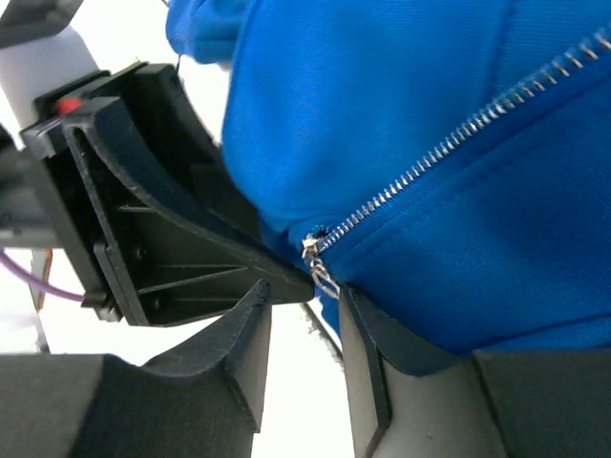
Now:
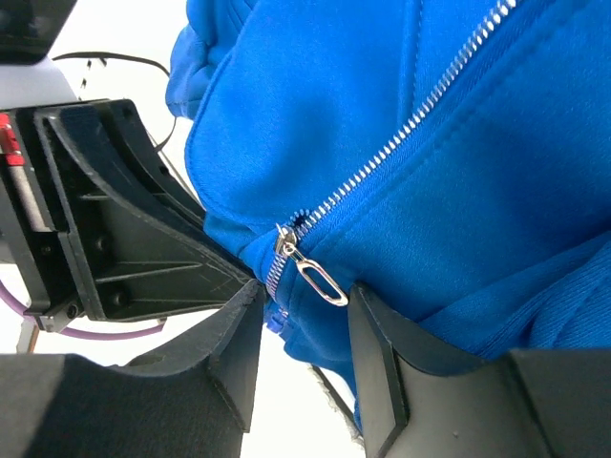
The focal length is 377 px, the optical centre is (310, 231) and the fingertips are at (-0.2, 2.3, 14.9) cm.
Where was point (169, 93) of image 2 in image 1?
[170, 25]
